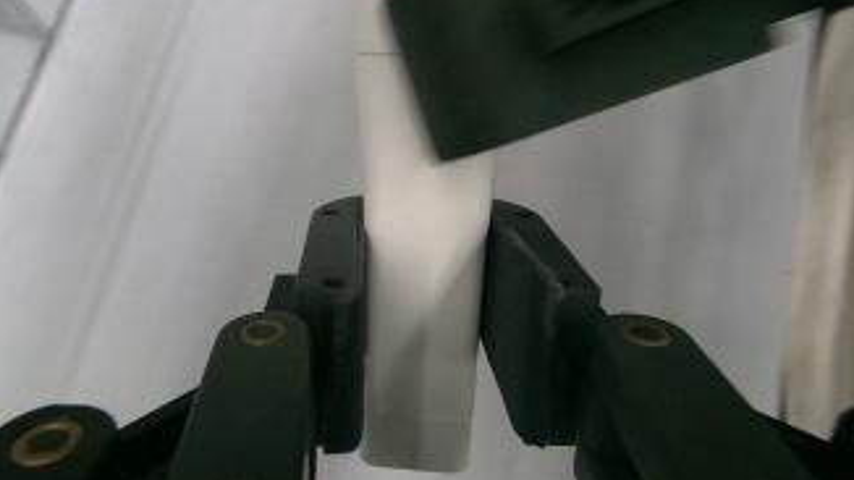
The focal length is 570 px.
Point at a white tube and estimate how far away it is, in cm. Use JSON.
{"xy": [423, 253], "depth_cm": 9.6}
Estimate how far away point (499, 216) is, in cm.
10.1
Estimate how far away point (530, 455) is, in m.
0.17
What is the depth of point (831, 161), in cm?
19.5
